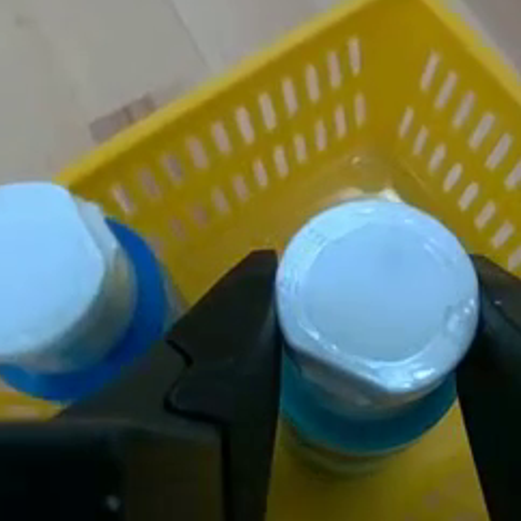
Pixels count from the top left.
1. Would you mind estimating how wide the white-capped blue paint bottle is?
2.4 centimeters.
